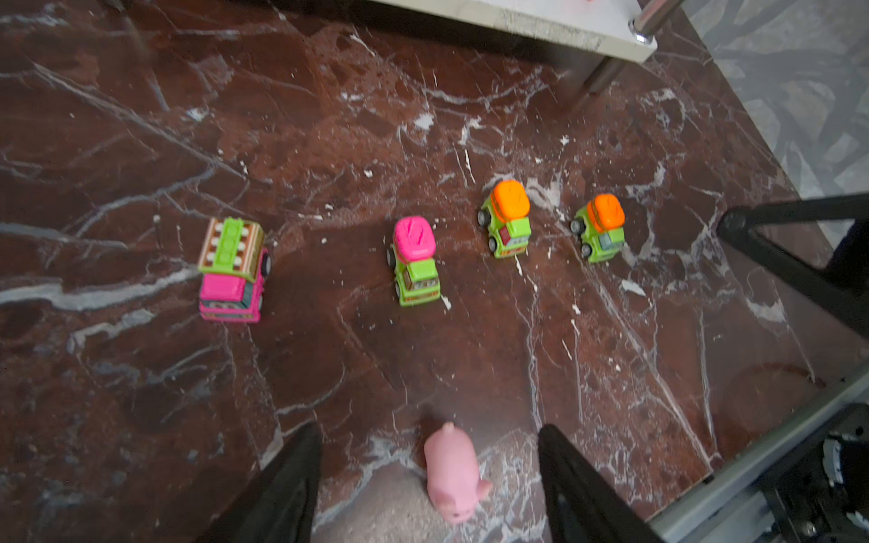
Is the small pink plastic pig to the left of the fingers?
No
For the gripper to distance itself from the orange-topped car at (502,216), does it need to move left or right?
Left
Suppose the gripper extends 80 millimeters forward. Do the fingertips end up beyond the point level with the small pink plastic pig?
Yes
